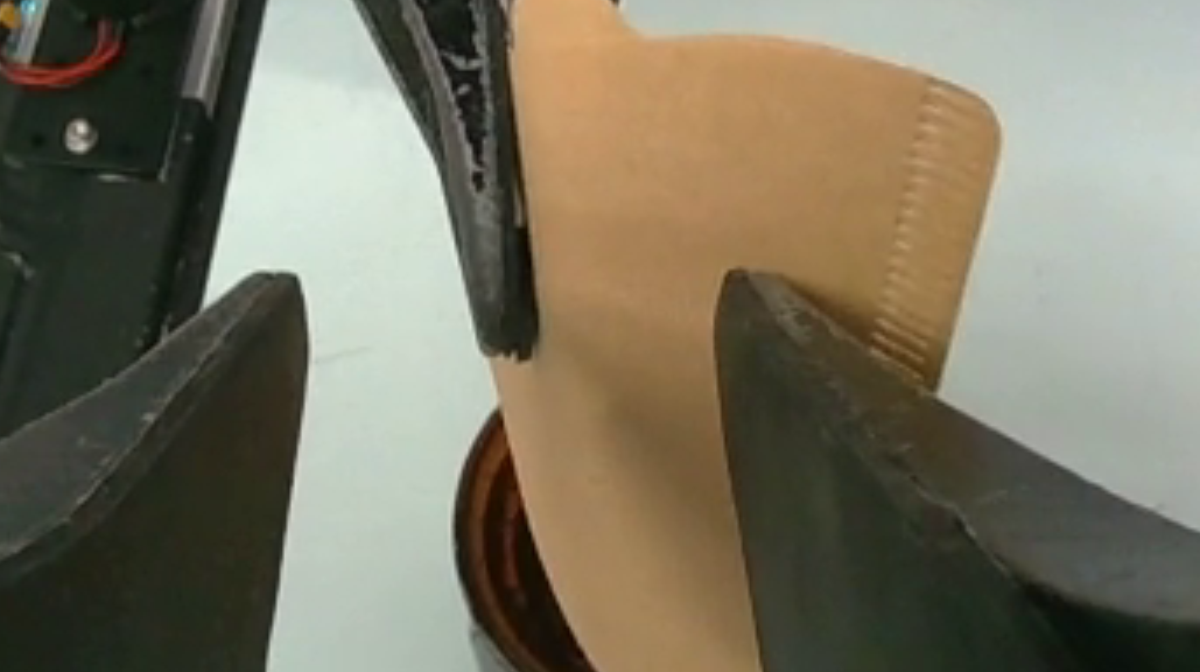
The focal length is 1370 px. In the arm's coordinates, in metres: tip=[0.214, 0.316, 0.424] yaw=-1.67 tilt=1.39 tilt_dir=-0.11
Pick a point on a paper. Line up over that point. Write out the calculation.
Paper: at (687, 159)
Spot straight below the gripper: (501, 449)
Error right in the picture ≈ 0.020 m
Error up in the picture ≈ 0.014 m
Picture right, in the arm's axes = (cos(yaw), sin(yaw)) = (cos(-1.67), sin(-1.67)) = (-0.099, -0.995)
Picture up, in the arm's axes = (-sin(yaw), cos(yaw)) = (0.995, -0.099)
Move = error right × picture right + error up × picture up = 0.020 × (-0.099, -0.995) + 0.014 × (0.995, -0.099) = (0.012, -0.021) m
Target = tip + move = (0.214, 0.316) + (0.012, -0.021) = (0.226, 0.295) m
Distance to move = √(0.012² + (-0.021)²) = 0.024 m
Already lined up (within 0.02 m)? 0.024 ≥ 0.02, so no
